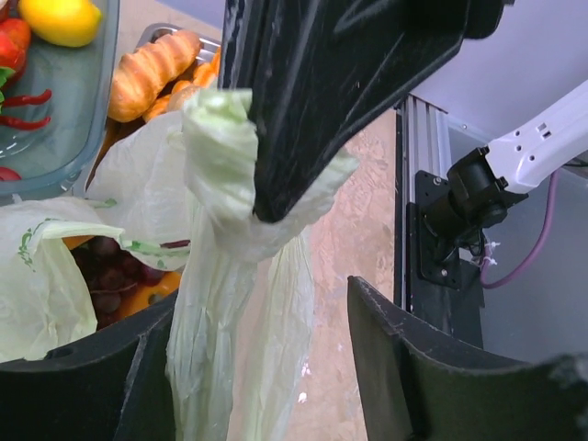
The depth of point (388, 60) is nine centimetres.
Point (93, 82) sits forty-five centimetres from the camera.
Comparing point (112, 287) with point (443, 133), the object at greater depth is point (443, 133).
